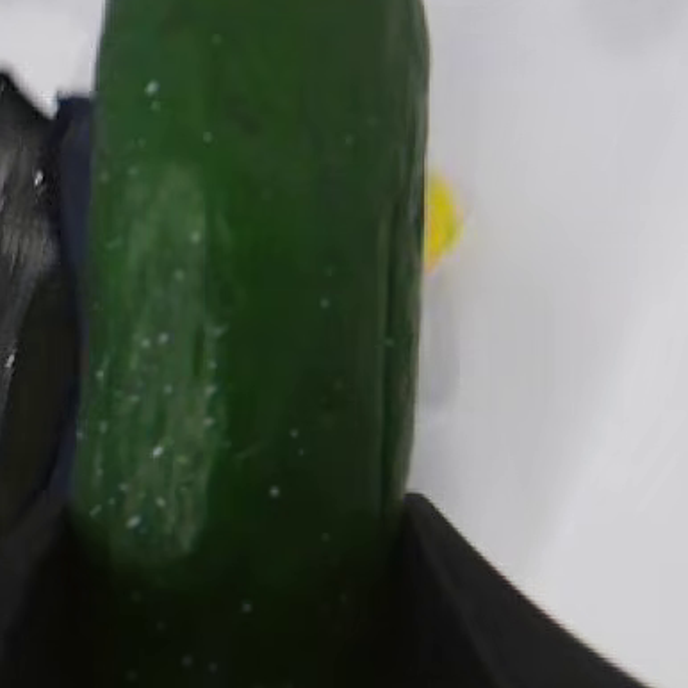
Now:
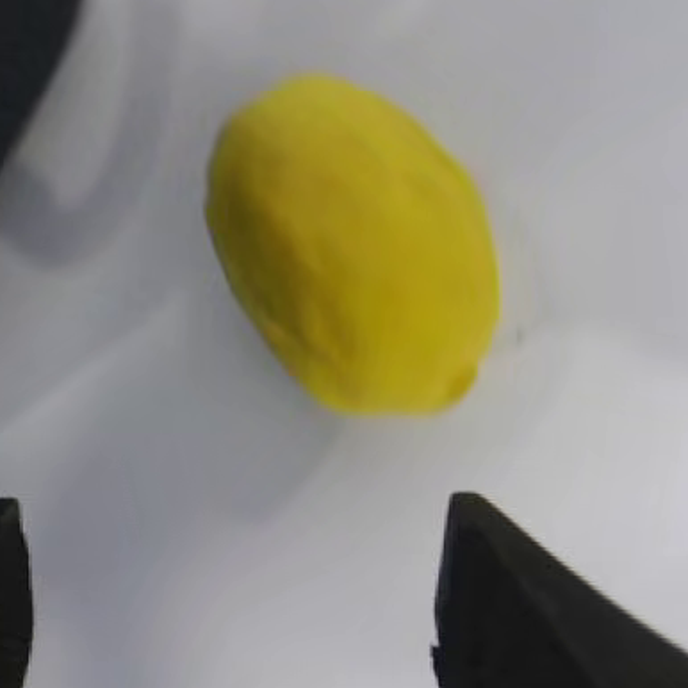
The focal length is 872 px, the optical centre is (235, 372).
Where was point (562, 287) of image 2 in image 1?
[529, 180]
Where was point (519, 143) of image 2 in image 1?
[483, 131]
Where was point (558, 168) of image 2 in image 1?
[504, 134]
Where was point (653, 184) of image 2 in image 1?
[546, 124]
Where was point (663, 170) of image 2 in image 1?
[548, 117]
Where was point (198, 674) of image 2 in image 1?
[438, 436]
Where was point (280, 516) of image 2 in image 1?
[447, 337]
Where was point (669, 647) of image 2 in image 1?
on the gripper
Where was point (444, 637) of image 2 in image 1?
on the gripper
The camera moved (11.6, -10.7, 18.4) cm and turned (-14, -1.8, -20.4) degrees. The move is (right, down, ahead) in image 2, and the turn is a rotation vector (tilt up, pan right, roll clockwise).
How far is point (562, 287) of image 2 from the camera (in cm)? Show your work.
In image 1: (529, 180)
Lens distortion: small
Corrected for the turn = (529, 180) rotated by (14, 1.8, 20.4) degrees = (675, 75)
Disparity in y = 75 - 287 = -212 px
Pixels from centre = 75 - 372 = -297 px
Depth = (focal length × move down - pixels from centre × move ahead) / disparity = (872 × (-10.7) - (-297) × 18.4) / (-212) = (-9330.4 - (-5464.8)) / (-212) = -3865.6 / (-212) = 18.2 cm
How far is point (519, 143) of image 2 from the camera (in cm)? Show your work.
In image 1: (483, 131)
Lens distortion: small
Corrected for the turn = (483, 131) rotated by (14, 1.8, 20.4) degrees = (652, 4)
Disparity in y = 4 - 143 = -139 px
Pixels from centre = 4 - 372 = -368 px
Depth = (focal length × move down - pixels from centre × move ahead) / disparity = (872 × (-10.7) - (-368) × 18.4) / (-139) = (-9330.4 - (-6771.2)) / (-139) = -2559.2 / (-139) = 18.4 cm
